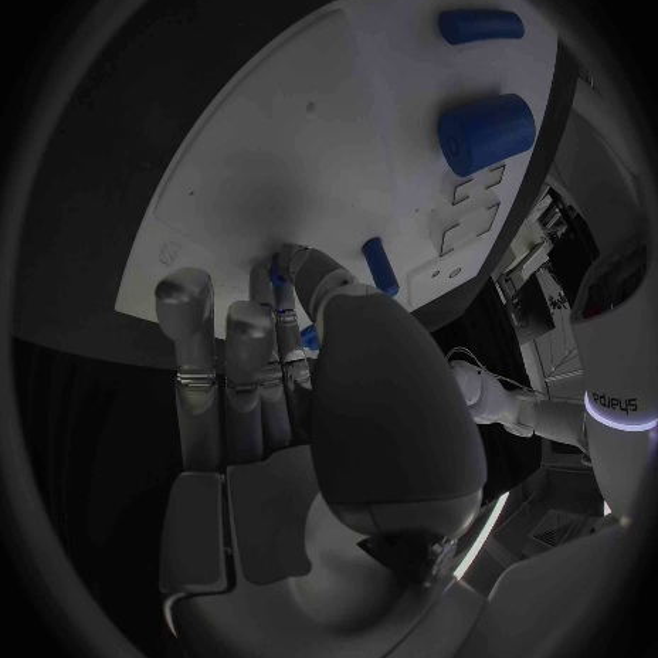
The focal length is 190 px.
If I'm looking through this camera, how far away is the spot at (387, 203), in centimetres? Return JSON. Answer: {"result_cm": 12.4}
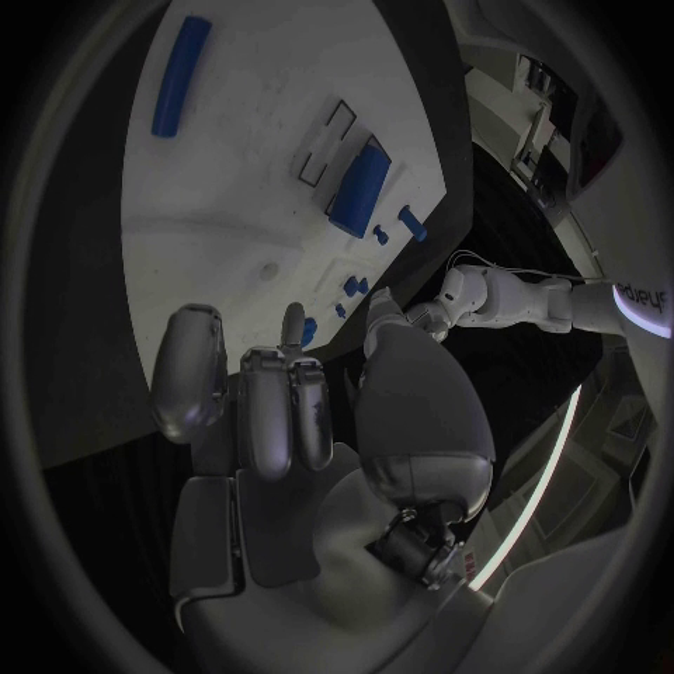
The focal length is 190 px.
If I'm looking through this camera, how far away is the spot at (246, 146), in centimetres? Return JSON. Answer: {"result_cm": 9.2}
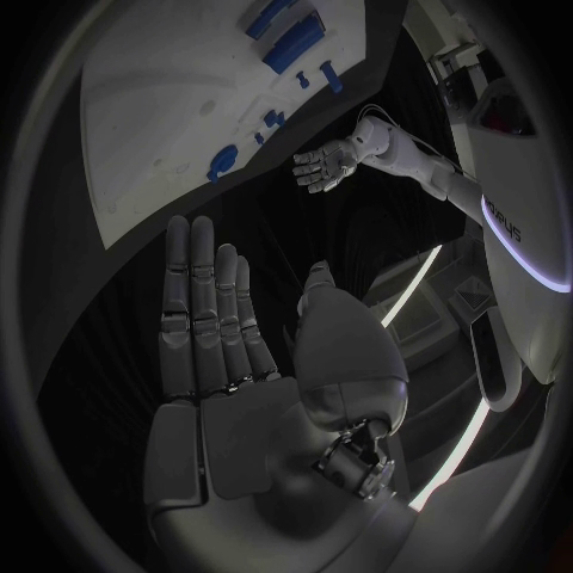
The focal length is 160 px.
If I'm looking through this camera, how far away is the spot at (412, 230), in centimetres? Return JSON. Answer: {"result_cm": 107.6}
